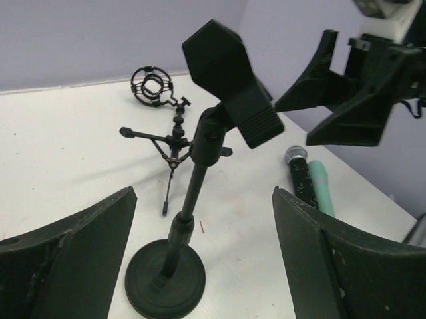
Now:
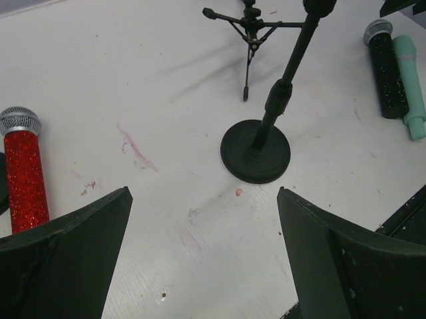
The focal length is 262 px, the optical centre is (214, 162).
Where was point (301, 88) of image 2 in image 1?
[224, 204]
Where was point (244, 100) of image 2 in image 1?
[163, 215]
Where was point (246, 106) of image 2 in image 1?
[164, 222]
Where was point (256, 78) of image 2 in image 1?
[179, 192]
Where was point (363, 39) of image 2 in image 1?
[284, 160]
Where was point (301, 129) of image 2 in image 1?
[220, 251]
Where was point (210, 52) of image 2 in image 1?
[136, 161]
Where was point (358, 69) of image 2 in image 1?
[280, 187]
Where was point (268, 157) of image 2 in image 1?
[179, 286]
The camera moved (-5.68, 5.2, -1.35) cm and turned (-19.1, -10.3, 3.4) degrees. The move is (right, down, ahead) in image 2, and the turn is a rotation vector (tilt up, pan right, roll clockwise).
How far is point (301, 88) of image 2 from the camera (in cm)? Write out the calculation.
Match in image 1: (224, 204)
Lens distortion: small
Without the rotation = (224, 204) rotated by (19.1, 10.3, -3.4) degrees = (272, 113)
Disparity in x = 272 − 301 = -29 px
Pixels from centre = 272 − 214 = 58 px
Depth = (focal length × move right − pixels from centre × move ahead) ÷ disparity = (262 × (-5.68) − 58 × (-1.35)) ÷ (-29) = (-1488.16 − (-78.3)) ÷ (-29) = -1409.86 ÷ (-29) = 48.6 cm
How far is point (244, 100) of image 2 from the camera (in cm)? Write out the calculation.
Match in image 1: (163, 215)
Lens distortion: small
Without the rotation = (163, 215) rotated by (19.1, 10.3, -3.4) degrees = (212, 128)
Disparity in x = 212 − 244 = -32 px
Pixels from centre = 212 − 214 = -2 px
Depth = (focal length × move right − pixels from centre × move ahead) ÷ disparity = (262 × (-5.68) − (-2) × (-1.35)) ÷ (-32) = (-1488.16 − 2.7) ÷ (-32) = -1490.86 ÷ (-32) = 46.6 cm
